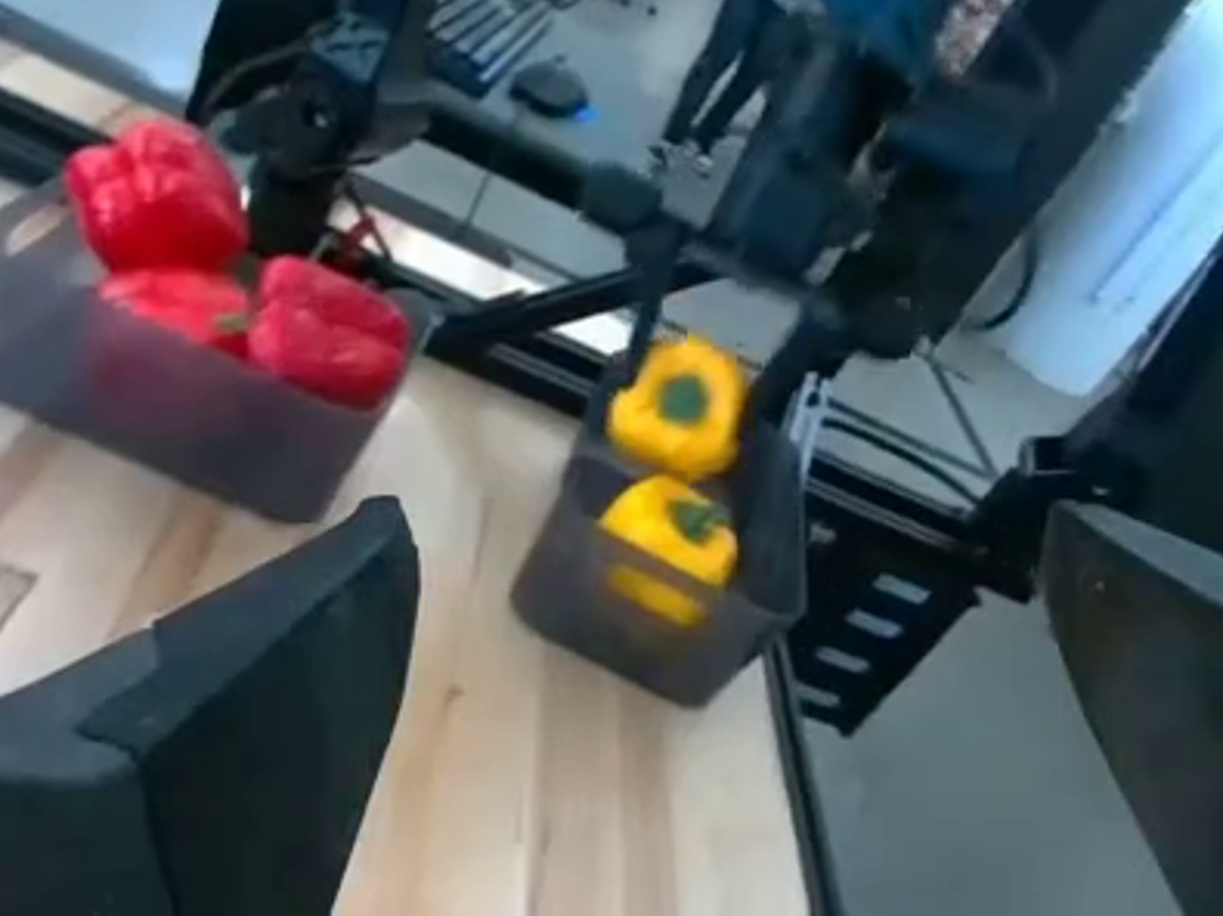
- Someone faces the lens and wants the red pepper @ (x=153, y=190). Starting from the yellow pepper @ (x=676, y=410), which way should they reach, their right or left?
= right
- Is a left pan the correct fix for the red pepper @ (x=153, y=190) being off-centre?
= yes
